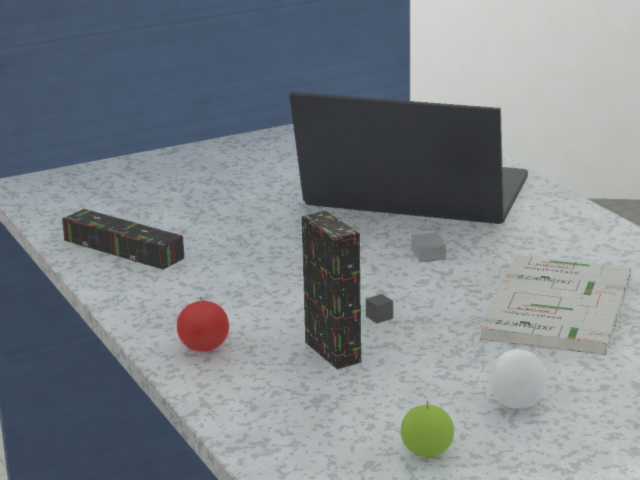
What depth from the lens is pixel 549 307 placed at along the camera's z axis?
77.54 inches

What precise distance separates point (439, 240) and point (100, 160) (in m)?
0.712

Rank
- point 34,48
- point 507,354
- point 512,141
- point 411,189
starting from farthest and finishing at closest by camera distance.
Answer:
point 512,141 > point 34,48 > point 411,189 > point 507,354

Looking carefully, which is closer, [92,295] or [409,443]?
[409,443]

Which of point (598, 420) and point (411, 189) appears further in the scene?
point (411, 189)

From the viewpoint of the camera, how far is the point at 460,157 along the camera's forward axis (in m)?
2.224

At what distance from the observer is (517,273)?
2.071 meters

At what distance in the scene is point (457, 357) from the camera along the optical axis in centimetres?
188.3

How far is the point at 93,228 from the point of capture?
2209 millimetres

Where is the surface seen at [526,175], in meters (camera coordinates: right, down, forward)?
(0.341, -0.107, 2.443)

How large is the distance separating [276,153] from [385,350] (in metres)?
0.767

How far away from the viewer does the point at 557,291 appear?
2014 mm

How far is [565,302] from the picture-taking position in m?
1.982

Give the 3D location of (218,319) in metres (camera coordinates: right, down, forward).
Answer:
(-0.130, 0.102, 1.887)

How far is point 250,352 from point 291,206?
0.501 meters

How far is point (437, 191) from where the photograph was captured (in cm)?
227.6

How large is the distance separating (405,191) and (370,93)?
543mm
